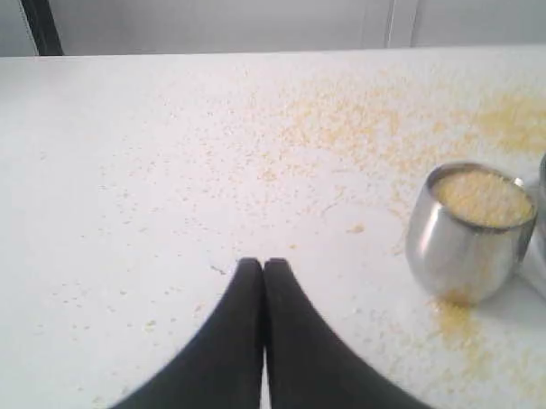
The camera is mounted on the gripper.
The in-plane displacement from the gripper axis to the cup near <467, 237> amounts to 5.1 in to the right and 2.5 in down.
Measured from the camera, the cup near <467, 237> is 11.0 in away.
